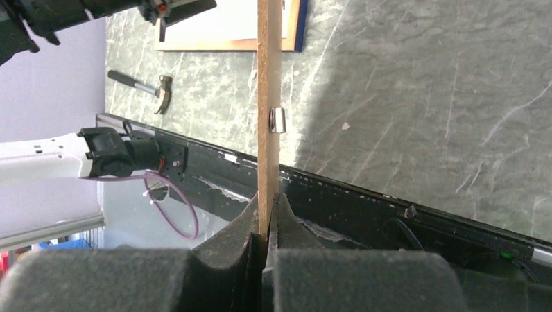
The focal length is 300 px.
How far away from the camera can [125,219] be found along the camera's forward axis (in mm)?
776

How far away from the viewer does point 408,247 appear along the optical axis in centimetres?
34.1

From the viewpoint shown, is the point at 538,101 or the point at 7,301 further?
the point at 538,101

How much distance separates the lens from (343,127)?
388 millimetres

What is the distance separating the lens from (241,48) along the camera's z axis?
0.48 m

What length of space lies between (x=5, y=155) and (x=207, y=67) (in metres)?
0.32

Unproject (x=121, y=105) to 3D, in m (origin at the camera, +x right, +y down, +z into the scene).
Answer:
(-0.378, -0.122, 0.740)

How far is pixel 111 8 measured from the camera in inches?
12.98

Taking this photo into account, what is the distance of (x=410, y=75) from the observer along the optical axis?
33.3 cm

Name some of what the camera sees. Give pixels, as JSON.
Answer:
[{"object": "small metal clip", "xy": [277, 120]}]

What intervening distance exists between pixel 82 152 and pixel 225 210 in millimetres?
256

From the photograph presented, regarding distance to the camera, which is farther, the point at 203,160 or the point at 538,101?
the point at 203,160

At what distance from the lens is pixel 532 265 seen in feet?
0.88

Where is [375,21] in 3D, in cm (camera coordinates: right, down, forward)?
(11.8, -15.8, 35.2)

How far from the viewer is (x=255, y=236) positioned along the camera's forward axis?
9.0 cm

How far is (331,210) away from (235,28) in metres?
0.32

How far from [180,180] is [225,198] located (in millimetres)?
130
